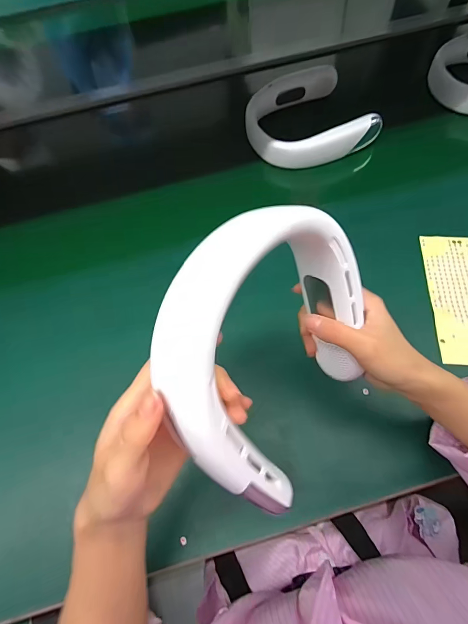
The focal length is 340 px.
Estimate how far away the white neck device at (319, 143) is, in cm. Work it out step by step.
Edge pixels: (245, 116), (381, 117)
Real span ≈ 23.6 cm
Apparent span = sqrt((381 - 245)^2 + (117 - 116)^2) = 136 px
Distance = focal length * real span / apparent span = 340 * 23.6 / 136 = 59.0 cm
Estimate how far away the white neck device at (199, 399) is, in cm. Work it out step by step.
Edge pixels: (276, 205), (276, 514)
Real span ≈ 22.0 cm
Apparent span = 514 - 205 = 309 px
Distance = focal length * real span / apparent span = 340 * 22.0 / 309 = 24.2 cm
